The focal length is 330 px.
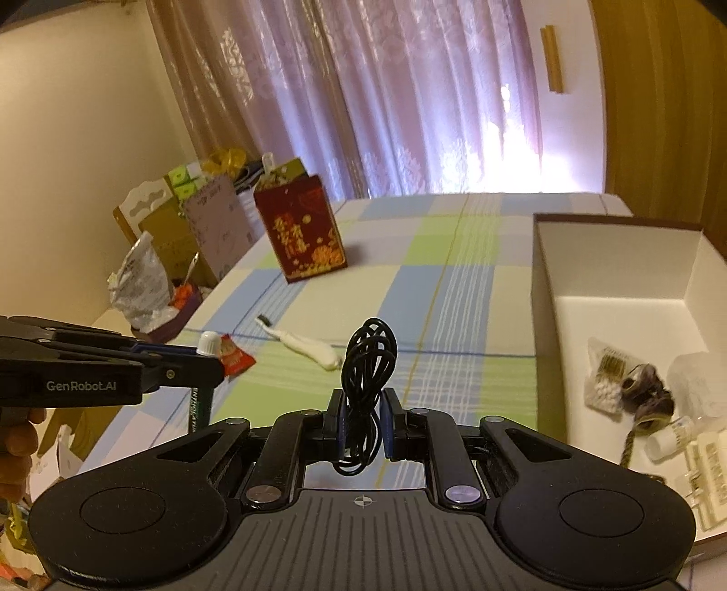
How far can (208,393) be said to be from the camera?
0.630 ft

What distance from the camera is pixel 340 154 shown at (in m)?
1.504

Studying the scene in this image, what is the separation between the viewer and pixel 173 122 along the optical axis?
5.377 ft

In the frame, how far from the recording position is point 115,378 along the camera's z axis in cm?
11.7

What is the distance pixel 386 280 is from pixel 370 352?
37.3cm

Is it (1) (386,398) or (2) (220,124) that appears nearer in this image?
(1) (386,398)

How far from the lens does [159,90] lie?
4.856 feet

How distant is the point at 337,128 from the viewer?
1.417 metres

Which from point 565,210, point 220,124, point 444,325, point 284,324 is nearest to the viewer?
point 444,325

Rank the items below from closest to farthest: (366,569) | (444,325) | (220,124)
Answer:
(366,569), (444,325), (220,124)

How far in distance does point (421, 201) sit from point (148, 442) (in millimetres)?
674

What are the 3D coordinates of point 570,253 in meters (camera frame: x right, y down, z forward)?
(0.247, -0.072, 0.344)

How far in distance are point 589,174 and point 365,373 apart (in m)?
0.863

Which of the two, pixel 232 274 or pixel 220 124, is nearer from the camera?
pixel 232 274

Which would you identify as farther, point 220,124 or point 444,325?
point 220,124

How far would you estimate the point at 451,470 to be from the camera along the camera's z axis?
63 mm

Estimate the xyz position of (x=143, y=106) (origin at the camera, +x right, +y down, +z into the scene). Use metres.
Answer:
(-1.295, -1.236, 1.425)

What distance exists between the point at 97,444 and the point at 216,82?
5.988ft

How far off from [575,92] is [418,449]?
0.966m

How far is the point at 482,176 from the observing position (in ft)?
4.681

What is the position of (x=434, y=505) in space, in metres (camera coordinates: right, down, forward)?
(0.013, 0.034, 0.053)

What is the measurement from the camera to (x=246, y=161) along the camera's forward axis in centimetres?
162.2

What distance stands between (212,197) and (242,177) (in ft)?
0.971
